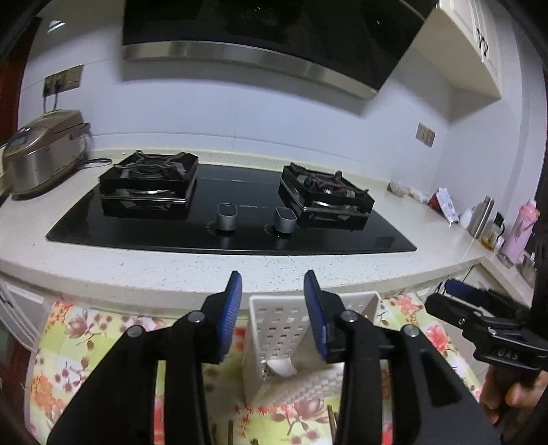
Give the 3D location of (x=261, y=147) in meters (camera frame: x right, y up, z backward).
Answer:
(-0.043, 0.294, -0.755)

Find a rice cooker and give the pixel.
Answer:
[40, 154]

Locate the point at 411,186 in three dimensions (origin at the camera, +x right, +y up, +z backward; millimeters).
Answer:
(812, 230, -1033)

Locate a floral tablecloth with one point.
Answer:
[68,342]

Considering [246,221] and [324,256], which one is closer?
[324,256]

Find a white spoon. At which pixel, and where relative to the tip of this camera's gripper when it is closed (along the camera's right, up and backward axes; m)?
[279, 366], offset (0.009, -0.162, -0.115)

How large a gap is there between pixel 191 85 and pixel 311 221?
611 mm

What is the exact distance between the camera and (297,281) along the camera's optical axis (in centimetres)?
28.5

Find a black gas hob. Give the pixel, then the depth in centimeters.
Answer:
[232,219], 33.0 centimeters

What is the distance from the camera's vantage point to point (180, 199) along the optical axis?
1.296 feet

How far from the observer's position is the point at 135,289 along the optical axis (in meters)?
0.210

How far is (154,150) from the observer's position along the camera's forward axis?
64.2cm

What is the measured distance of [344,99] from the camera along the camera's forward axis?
2.335ft

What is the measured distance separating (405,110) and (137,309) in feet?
4.006

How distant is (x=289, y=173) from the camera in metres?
0.576

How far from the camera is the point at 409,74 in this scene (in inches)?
26.47

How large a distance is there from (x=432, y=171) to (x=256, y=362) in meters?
1.409

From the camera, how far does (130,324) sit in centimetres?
24.6

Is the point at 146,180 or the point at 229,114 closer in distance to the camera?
the point at 146,180

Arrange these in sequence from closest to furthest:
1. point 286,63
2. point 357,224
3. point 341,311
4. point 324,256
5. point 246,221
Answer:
point 341,311, point 324,256, point 246,221, point 357,224, point 286,63

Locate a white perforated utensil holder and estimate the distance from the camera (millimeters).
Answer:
(287, 335), 220 millimeters

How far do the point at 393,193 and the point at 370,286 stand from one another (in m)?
0.804
